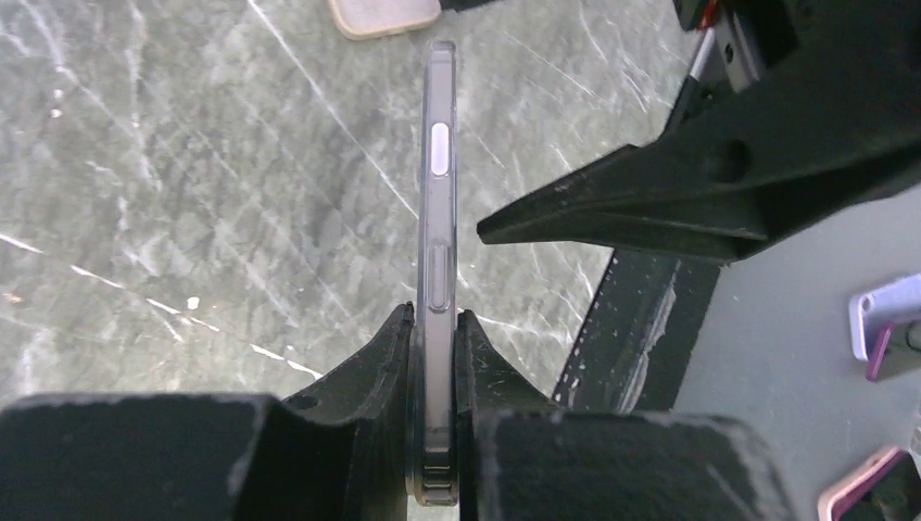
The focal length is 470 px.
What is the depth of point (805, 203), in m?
0.105
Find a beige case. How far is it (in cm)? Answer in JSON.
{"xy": [369, 21], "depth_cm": 31.0}
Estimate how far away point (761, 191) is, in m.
0.118
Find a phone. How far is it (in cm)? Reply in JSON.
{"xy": [432, 472], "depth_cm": 10.7}
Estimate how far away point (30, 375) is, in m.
0.241
